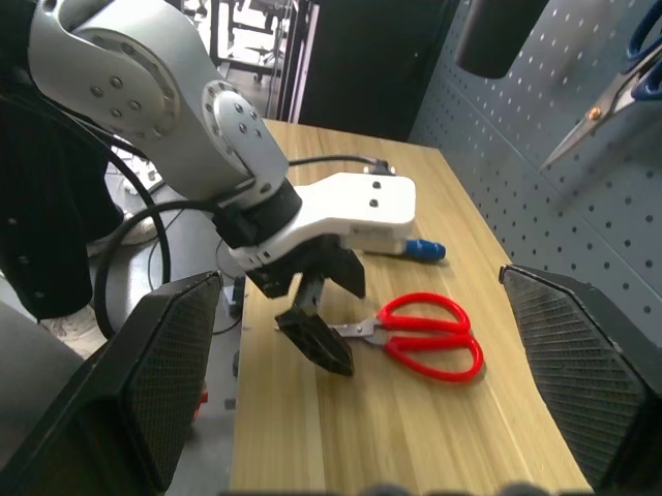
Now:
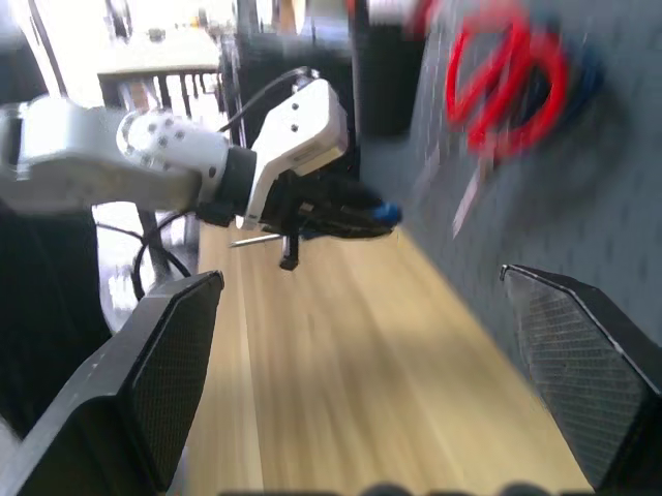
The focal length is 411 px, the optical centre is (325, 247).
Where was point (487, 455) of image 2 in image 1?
[514, 379]
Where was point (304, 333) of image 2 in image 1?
hidden
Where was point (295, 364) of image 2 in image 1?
hidden
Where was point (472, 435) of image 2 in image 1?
[501, 361]
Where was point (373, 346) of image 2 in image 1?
[417, 268]
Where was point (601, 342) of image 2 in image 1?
on the gripper
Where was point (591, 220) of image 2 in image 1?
out of view
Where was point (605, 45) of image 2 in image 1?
out of view
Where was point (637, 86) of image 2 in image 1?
out of view
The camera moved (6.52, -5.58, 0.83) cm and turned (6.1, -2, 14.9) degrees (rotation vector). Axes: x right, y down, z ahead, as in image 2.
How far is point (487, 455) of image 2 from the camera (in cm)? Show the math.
Match in image 1: (514, 379)
Lens distortion: small
Without the rotation = (514, 379) rotated by (-6.1, 2, -14.9) degrees = (574, 373)
Parallax in x = 574 − 487 = 87 px
Pixels from centre = 574 − 325 = 249 px
Depth = (focal length × move right − pixels from centre × move ahead) ÷ parallax = (411 × 6.52 − 249 × 0.83) ÷ 87 = (2679.72 − 206.67) ÷ 87 = 2473.05 ÷ 87 = 28.4 cm
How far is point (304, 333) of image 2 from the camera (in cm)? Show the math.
Match in image 1: hidden, so can't triangulate
Estimated depth ≈ 39.9 cm
